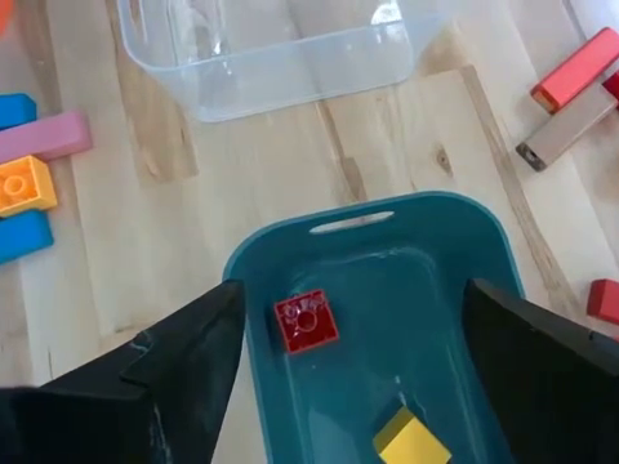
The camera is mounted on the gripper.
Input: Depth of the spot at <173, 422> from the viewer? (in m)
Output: 0.066 m
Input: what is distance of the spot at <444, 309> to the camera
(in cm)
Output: 27.5 cm
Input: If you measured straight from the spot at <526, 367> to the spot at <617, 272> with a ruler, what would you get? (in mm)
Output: 266 mm
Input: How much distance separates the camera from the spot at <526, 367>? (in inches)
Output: 3.1 in
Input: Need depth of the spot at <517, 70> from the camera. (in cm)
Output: 31.3 cm
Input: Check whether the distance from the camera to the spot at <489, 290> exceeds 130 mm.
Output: no
